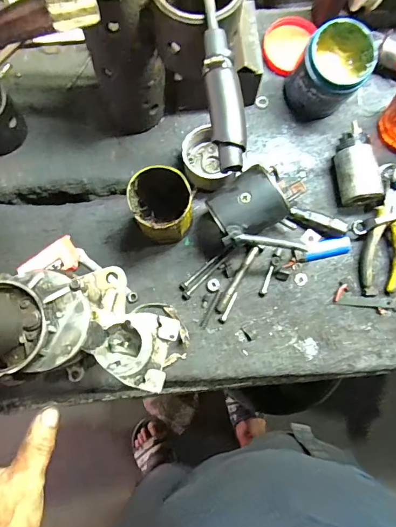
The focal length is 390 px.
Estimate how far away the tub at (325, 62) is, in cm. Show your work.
Edge pixels: (366, 26), (291, 113)
Real size ≈ 16.0 cm
Apparent size = √((366 - 291)² + (113 - 26)²) = 115 px
Distance = focal length × real size / apparent size = 390 × 16.0 / 115 = 54.3 cm
